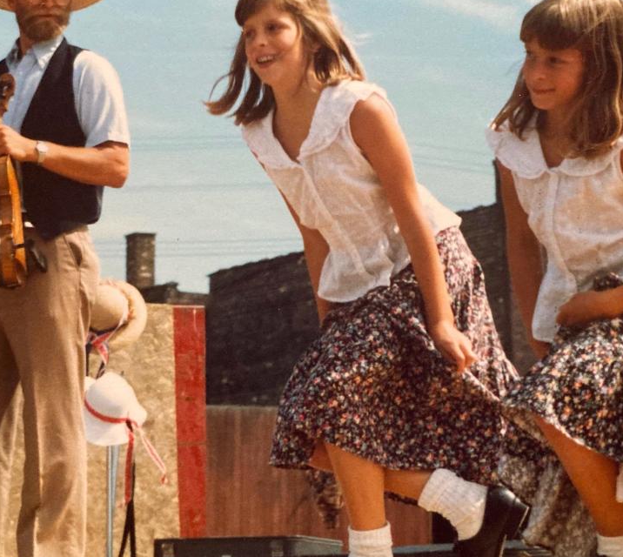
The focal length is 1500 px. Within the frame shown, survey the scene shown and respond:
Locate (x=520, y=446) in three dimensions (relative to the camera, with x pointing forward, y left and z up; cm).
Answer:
(418, -59, -47)

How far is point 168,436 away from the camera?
44.9 ft

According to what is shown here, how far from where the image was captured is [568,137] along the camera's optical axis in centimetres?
419

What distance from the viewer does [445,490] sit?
402cm

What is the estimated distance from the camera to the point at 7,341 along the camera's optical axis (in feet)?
16.0

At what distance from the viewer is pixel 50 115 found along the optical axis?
16.3ft

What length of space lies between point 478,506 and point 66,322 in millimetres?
1546

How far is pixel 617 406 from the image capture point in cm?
385

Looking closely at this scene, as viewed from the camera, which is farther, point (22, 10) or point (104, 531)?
point (104, 531)

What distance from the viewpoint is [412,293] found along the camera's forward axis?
419 centimetres

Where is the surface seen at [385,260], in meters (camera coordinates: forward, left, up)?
(4.25, -0.21, 0.05)

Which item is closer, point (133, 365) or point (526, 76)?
point (526, 76)

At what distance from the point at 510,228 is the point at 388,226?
385mm

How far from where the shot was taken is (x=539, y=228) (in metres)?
4.26

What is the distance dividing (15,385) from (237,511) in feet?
50.1

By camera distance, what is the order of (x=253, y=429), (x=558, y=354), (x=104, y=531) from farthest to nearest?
1. (x=253, y=429)
2. (x=104, y=531)
3. (x=558, y=354)

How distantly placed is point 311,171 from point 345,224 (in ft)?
0.59

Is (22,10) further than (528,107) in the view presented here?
Yes

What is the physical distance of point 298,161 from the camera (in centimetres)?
431

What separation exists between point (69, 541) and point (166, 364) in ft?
29.4

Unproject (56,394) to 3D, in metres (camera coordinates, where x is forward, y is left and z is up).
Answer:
(4.75, 0.80, -0.37)

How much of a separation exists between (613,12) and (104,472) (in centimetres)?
946

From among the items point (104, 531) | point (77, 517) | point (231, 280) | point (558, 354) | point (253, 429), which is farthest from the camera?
point (231, 280)
